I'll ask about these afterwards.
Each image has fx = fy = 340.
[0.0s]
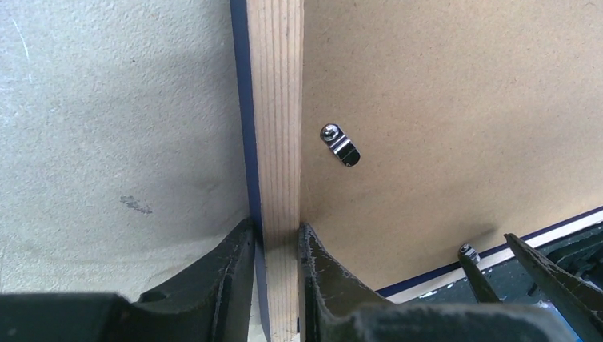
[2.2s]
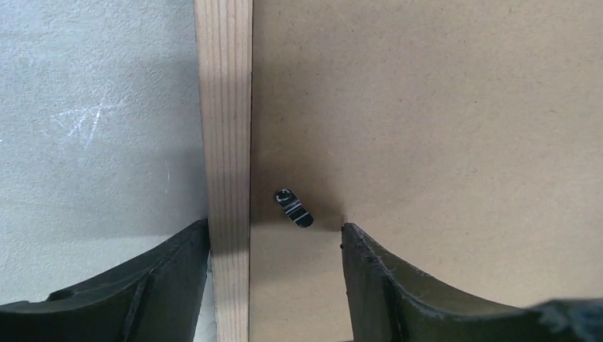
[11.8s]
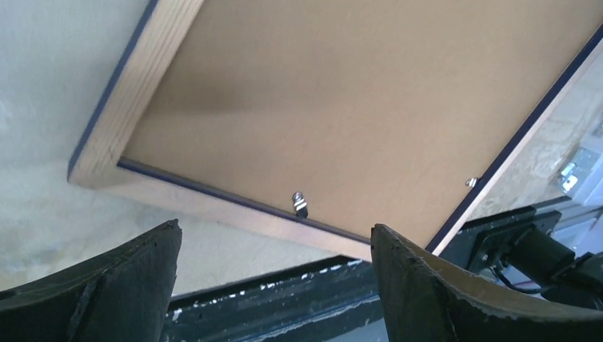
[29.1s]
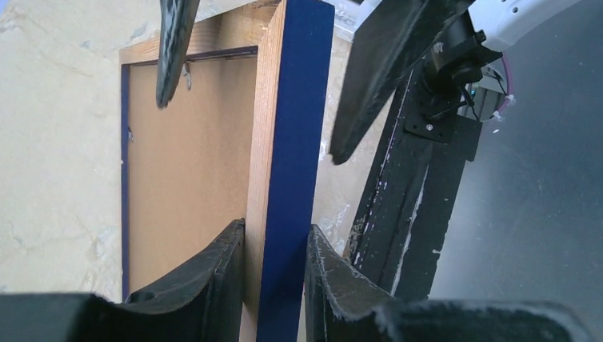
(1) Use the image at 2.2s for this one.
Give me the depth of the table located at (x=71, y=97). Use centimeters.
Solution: around 10.8 centimeters
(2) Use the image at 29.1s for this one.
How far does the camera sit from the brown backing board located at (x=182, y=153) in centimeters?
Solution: around 21.4 centimeters
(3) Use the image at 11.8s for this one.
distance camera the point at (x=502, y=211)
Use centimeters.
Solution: around 45.0 centimeters
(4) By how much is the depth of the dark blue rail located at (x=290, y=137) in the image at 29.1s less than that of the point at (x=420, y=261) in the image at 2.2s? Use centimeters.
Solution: 7.7 centimeters
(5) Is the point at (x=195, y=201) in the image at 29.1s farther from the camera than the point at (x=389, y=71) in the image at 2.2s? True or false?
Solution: true
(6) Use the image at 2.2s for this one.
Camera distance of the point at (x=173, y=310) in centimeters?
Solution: around 9.7 centimeters
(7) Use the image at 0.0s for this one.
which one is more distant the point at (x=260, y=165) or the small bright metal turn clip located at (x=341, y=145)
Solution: the small bright metal turn clip located at (x=341, y=145)
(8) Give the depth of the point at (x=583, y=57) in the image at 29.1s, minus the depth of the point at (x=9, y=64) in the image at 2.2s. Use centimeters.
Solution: 44.9 centimeters
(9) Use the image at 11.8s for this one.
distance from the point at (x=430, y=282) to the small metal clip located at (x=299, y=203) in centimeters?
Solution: around 16.9 centimeters
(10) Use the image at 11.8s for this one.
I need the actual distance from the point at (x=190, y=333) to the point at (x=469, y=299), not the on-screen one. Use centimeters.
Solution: around 25.3 centimeters
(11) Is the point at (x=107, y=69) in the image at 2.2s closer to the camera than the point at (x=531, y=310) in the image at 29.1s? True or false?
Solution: false
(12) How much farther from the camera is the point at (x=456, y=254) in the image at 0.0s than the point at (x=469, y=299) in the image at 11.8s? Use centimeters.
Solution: 16.1 centimeters
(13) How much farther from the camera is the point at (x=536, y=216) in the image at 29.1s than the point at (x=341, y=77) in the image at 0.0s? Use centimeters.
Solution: 37.9 centimeters
